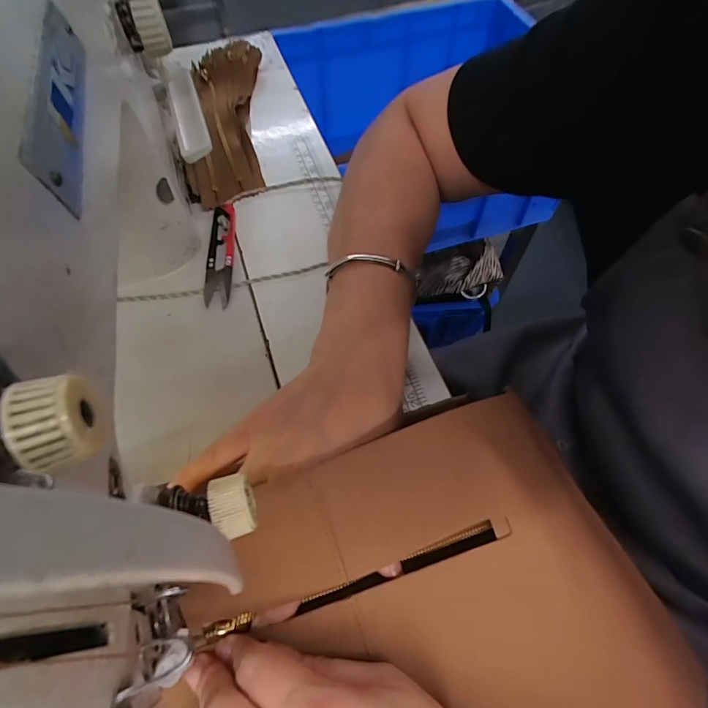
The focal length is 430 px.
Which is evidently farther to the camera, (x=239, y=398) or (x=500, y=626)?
(x=239, y=398)

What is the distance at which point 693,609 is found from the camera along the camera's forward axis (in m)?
0.33

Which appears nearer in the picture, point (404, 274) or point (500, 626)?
point (500, 626)

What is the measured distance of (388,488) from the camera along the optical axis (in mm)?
228

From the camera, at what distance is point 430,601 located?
0.22 metres

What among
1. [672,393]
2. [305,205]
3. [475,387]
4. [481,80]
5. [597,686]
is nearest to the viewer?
[597,686]

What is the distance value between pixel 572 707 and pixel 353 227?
29.6cm

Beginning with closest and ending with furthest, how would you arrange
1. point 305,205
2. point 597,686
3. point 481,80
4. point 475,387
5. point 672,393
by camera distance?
point 597,686, point 672,393, point 481,80, point 305,205, point 475,387

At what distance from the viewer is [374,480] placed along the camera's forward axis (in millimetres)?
226

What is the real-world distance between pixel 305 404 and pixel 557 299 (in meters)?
1.13

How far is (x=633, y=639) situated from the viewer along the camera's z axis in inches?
8.72

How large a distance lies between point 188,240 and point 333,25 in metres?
0.54

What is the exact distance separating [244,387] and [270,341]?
0.133 feet

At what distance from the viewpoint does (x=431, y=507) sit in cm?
23.1

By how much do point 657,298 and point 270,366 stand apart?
0.24 metres

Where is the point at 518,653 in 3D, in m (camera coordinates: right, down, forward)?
(0.082, 0.150, 0.213)

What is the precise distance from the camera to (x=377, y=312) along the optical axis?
0.851 feet

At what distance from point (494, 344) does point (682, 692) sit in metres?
0.34

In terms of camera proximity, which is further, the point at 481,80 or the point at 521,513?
the point at 481,80

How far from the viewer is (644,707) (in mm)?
213

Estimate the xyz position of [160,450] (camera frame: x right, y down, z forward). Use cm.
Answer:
(-12.6, 6.2, 27.7)

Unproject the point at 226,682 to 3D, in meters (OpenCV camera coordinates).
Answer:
(-0.058, 0.150, 0.195)

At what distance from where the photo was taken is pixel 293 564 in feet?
0.69
